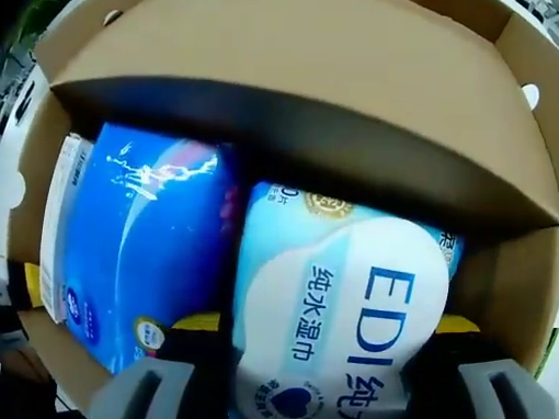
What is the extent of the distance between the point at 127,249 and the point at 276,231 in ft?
0.204

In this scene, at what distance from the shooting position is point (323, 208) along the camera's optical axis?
8.4 centimetres

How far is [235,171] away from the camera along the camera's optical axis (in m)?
0.091

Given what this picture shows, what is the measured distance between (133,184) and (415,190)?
0.365 ft

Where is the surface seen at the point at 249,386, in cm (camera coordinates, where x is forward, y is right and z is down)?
(6.7, -1.4, 6.5)

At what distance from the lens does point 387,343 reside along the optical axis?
2.59 inches

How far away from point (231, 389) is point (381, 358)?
0.057 m

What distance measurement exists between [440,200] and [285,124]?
0.061 m

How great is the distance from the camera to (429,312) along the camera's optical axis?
2.63 inches

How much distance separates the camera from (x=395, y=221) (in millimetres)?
76

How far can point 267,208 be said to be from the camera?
0.284 feet

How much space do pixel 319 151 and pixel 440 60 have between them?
6.0 cm

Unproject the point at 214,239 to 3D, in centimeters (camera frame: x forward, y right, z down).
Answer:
(8.9, -2.6, 1.2)

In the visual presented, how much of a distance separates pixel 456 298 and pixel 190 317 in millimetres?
130

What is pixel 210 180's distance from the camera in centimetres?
8.7

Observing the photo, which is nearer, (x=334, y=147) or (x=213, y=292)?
(x=334, y=147)

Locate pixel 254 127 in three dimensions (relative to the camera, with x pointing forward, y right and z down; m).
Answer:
(0.074, -0.009, -0.027)

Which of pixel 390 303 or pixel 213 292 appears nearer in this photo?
pixel 390 303

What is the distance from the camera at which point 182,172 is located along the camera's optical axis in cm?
8.4

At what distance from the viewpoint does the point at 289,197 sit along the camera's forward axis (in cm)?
8.6

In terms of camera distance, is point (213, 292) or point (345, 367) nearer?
point (345, 367)
